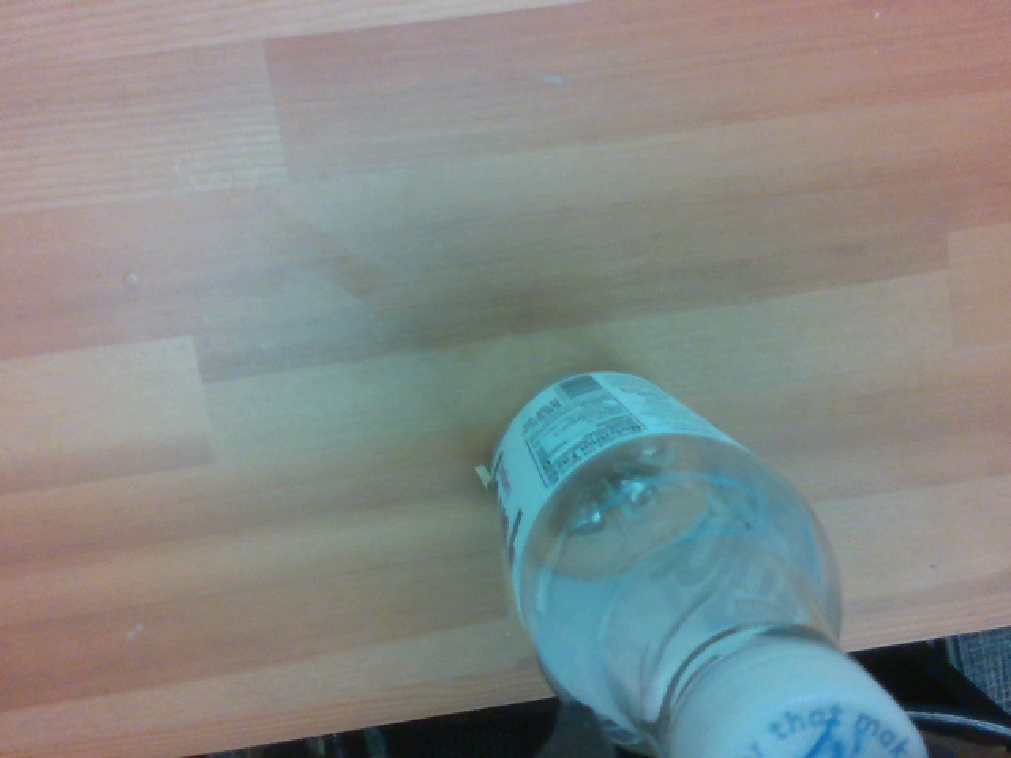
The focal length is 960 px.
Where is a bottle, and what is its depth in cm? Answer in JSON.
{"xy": [665, 555], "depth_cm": 17.3}
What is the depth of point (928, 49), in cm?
30.8
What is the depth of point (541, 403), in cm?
27.3
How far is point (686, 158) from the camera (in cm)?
30.5
